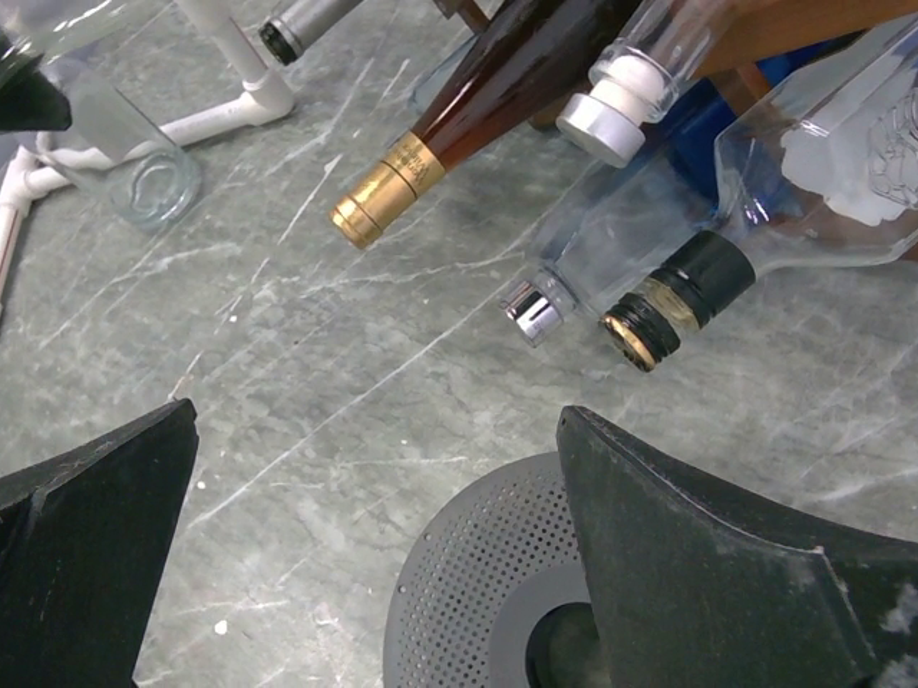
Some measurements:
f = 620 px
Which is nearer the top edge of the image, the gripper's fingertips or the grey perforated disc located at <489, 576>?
The gripper's fingertips are nearer the top of the image than the grey perforated disc located at <489, 576>.
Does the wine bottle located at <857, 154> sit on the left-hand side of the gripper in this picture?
No
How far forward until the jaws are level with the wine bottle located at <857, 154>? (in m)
Still 0.103 m.
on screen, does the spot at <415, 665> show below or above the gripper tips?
The spot at <415, 665> appears below the gripper tips in the 2D image.
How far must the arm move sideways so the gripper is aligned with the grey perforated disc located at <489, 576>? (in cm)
Maybe 5.2 cm right.
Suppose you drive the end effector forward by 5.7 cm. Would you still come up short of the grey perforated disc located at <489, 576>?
No
